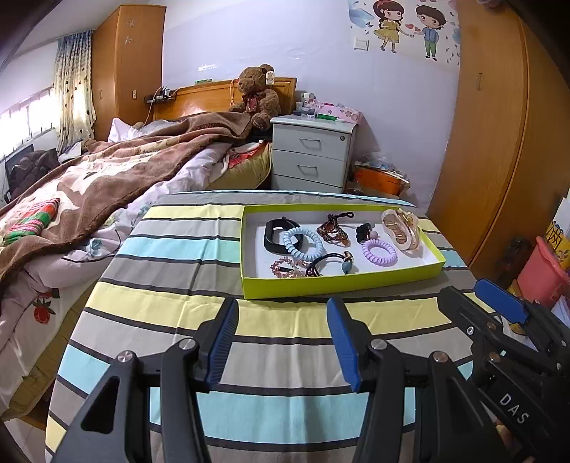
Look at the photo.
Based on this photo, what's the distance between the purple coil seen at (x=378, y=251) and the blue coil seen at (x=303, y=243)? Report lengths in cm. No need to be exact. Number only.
12
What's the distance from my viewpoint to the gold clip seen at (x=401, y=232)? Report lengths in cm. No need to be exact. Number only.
31
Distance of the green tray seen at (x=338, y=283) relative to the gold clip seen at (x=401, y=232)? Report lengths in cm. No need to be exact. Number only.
16
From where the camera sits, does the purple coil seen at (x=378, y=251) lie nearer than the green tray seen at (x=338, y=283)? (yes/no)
No
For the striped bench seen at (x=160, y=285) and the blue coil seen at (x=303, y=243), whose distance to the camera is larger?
blue coil
